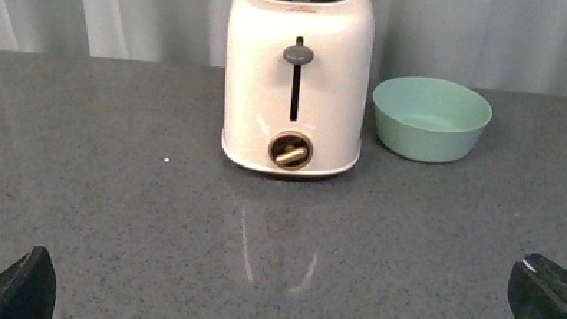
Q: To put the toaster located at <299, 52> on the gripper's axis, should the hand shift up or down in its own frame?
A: down
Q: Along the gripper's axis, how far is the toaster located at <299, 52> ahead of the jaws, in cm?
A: about 35.1 centimetres
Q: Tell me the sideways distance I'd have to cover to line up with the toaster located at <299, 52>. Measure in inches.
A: right: 1.9 inches
